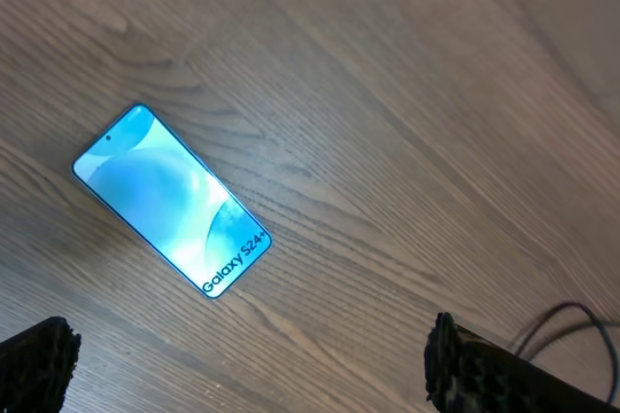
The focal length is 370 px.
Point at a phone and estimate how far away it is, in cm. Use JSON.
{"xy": [171, 215], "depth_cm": 29.6}
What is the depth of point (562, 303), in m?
0.43
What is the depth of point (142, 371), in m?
0.32
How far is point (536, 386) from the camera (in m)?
0.06
